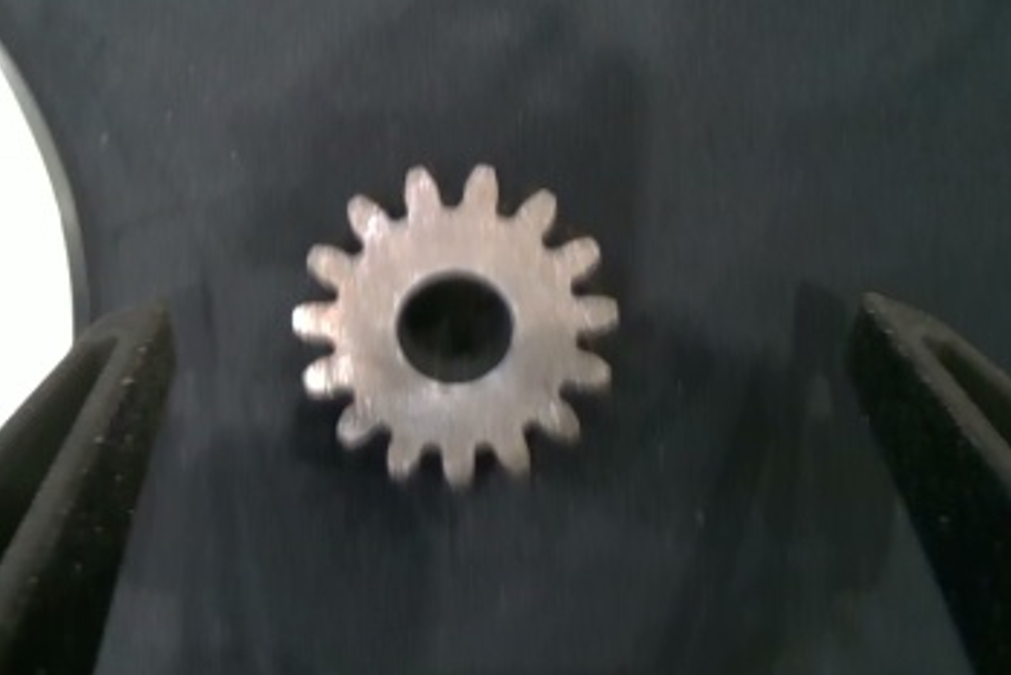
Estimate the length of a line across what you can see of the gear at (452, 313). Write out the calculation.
Real size ≈ 3.7 cm
Edges: (420, 168), (483, 448)
Apparent size = √((483 − 420)² + (448 − 168)²) = 287 px
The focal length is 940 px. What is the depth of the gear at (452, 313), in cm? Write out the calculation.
Depth = focal length × real size ÷ apparent size = 940 × 3.7 ÷ 287 = 12.1 cm
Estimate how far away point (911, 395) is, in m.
0.109
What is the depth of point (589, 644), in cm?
15.8
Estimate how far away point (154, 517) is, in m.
0.155
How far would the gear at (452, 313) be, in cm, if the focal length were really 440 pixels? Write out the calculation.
Depth = focal length × real size ÷ apparent size = 440 × 3.7 ÷ 287 = 5.7 cm
